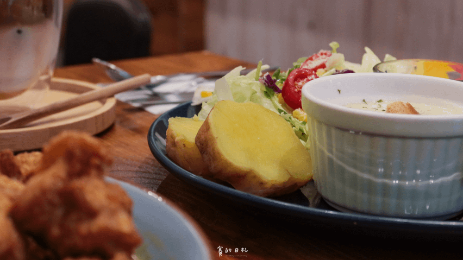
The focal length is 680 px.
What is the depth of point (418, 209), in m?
0.34
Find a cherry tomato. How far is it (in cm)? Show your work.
Location: (296, 85)
Endpoints: (287, 104), (306, 67)
Size in pixels = √((306 − 287)² + (104 − 67)²) = 42 px
Actual size ≈ 2.8 cm
Depth = focal length × actual size ÷ size in pixels = 680 × 2.8 ÷ 42 = 45.3 cm
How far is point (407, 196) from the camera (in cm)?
33.7
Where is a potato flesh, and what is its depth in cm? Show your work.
Location: (253, 149)
Endpoints: (204, 122), (308, 180)
Size in pixels = √((308 − 204)² + (180 − 122)²) = 119 px
Actual size ≈ 6.4 cm
Depth = focal length × actual size ÷ size in pixels = 680 × 6.4 ÷ 119 = 36.6 cm
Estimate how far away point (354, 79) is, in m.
0.39
